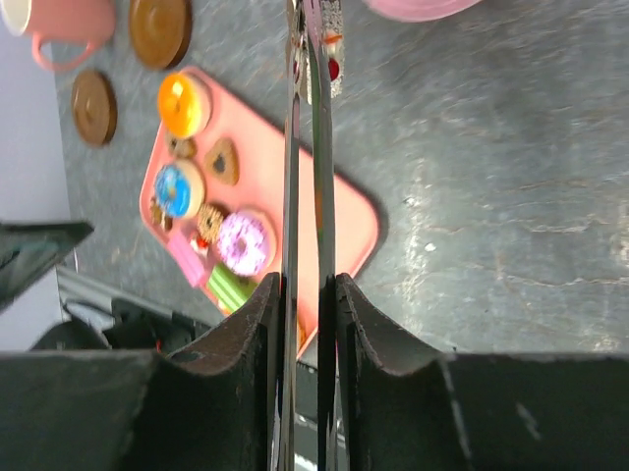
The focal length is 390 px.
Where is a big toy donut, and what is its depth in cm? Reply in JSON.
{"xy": [246, 244], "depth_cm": 40.7}
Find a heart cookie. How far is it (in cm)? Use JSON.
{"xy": [221, 159], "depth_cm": 42.0}
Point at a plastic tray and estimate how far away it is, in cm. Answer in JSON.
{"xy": [258, 142], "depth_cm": 40.0}
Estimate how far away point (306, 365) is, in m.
0.417
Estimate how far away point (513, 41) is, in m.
0.262
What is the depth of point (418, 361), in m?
0.070
